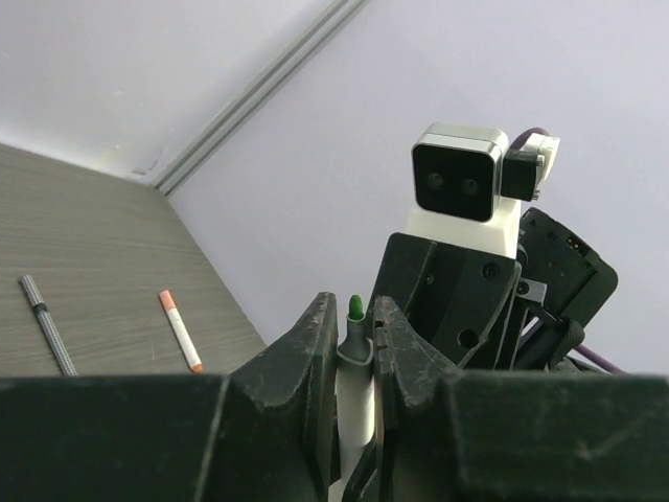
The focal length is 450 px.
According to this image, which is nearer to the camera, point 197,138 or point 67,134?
point 67,134

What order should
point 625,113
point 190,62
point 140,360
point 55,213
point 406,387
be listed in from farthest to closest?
point 190,62 → point 625,113 → point 55,213 → point 140,360 → point 406,387

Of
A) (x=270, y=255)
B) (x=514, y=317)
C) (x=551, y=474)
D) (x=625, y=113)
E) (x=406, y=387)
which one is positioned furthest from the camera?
(x=270, y=255)

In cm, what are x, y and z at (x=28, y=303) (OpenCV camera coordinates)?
(-28.4, 4.9, 43.3)

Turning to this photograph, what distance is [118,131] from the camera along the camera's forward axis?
0.70 metres

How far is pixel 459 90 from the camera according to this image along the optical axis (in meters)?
0.70

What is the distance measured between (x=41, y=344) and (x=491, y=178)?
408 mm

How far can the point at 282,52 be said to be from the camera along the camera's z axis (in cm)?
77.1

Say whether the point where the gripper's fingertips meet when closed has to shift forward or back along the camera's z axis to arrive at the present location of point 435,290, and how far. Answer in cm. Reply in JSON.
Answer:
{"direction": "forward", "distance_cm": 5.8}

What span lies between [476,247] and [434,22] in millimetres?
626

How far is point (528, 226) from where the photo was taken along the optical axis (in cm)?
27.0

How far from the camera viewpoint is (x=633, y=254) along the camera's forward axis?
1.950 feet

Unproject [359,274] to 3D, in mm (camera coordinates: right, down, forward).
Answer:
(40, 38, 721)

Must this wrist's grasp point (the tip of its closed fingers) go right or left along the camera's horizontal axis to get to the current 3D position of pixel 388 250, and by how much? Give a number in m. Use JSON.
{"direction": "right", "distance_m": 0.020}

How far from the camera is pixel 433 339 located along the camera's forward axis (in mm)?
188

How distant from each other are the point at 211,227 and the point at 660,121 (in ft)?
2.36

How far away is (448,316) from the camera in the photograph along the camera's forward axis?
0.19 metres

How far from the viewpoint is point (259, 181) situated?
79.5 cm

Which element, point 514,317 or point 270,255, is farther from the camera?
point 270,255

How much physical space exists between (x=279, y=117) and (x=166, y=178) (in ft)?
0.77

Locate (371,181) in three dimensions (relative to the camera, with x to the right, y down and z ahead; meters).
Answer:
(0.061, -0.112, 0.729)

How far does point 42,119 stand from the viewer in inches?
24.04

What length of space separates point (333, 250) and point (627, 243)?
429 millimetres

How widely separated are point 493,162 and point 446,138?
2.6 cm

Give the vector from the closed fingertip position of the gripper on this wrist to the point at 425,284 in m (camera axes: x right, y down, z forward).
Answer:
(0.037, -0.003, 0.061)

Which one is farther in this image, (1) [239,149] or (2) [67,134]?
(1) [239,149]

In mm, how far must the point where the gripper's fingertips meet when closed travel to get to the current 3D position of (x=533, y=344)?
179
